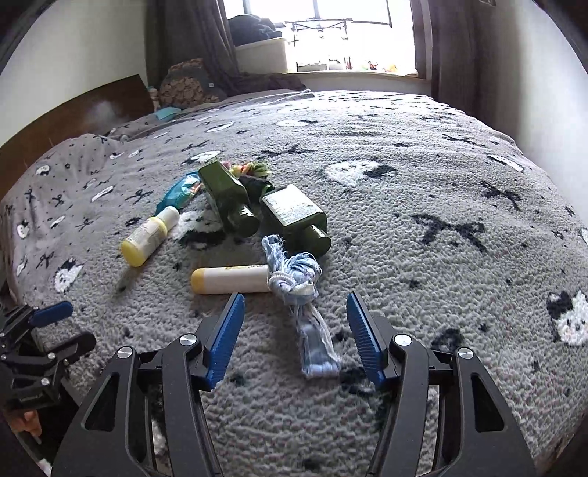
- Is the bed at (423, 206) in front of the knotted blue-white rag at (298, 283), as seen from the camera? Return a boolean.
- false
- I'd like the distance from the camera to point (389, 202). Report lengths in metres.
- about 0.221 metres
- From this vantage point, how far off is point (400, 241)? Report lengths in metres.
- about 0.176 metres
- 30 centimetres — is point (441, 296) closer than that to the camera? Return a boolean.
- true
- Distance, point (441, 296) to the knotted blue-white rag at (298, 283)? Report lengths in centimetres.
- about 10.2 centimetres
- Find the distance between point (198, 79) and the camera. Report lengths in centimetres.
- about 124.6 centimetres
